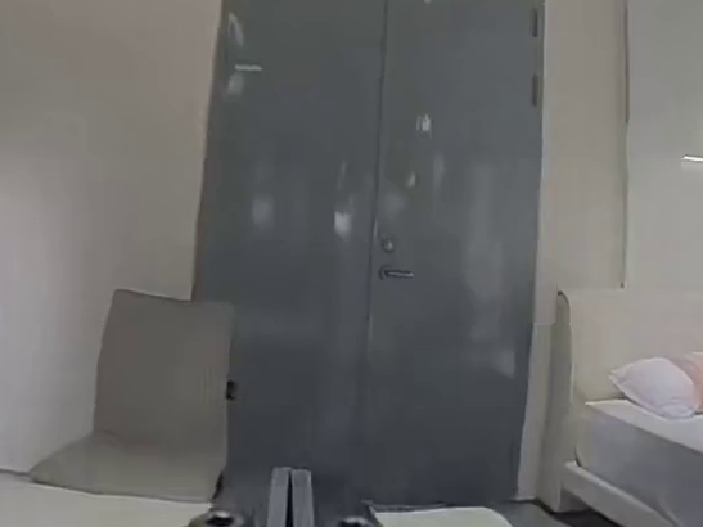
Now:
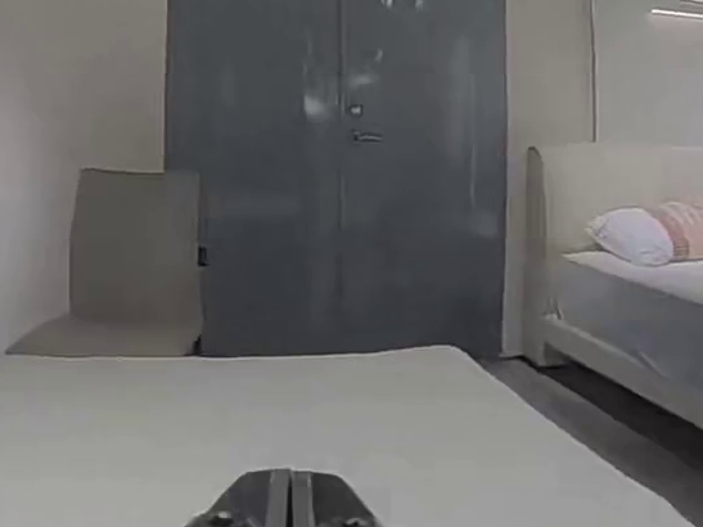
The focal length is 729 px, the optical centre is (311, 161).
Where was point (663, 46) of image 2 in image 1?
[695, 193]
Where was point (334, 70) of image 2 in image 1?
[369, 199]
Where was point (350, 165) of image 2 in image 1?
[377, 299]
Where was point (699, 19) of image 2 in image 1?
out of view
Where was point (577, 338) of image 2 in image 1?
[596, 486]
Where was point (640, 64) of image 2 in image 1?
[671, 211]
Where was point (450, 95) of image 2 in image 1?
[482, 235]
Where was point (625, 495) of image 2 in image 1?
out of view
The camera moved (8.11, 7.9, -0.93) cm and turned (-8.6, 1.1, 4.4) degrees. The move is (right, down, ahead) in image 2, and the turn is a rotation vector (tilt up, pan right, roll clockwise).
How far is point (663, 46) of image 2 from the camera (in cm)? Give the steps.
Match in image 1: (695, 193)
Lens distortion: too large to triangulate
Estimated depth ≈ 316.5 cm
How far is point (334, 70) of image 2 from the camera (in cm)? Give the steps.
Match in image 1: (369, 199)
Lens distortion: small
Without the rotation = (369, 199) rotated by (8.6, -1.1, -4.4) degrees = (354, 85)
Disparity in x = 354 - 334 = 20 px
Pixels from centre = 354 - 311 = 43 px
Depth = (focal length × move right - pixels from centre × move ahead) / disparity = (729 × 8.11 - 43 × (-0.93)) / 20 = (5912.19 - (-39.99)) / 20 = 5952.18 / 20 = 297.6 cm
